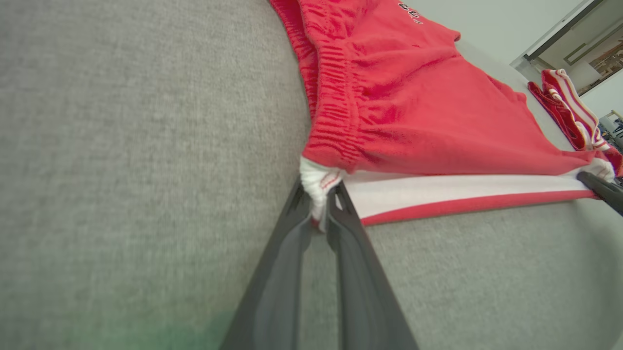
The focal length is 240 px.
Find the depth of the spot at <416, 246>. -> about 11 cm
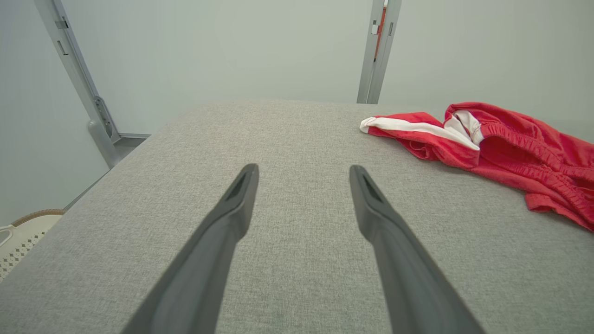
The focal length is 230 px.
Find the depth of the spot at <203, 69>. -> about 77 cm
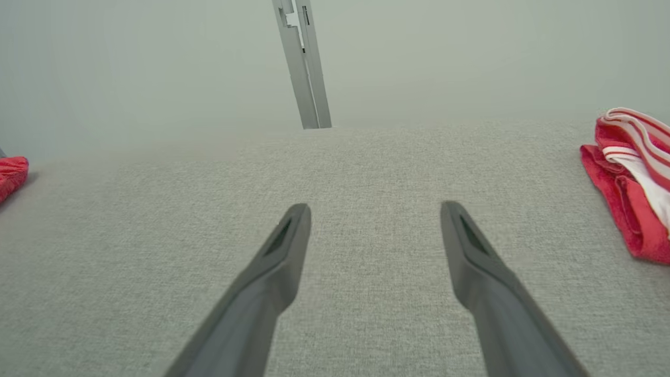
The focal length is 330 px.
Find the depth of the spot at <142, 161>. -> about 45 cm
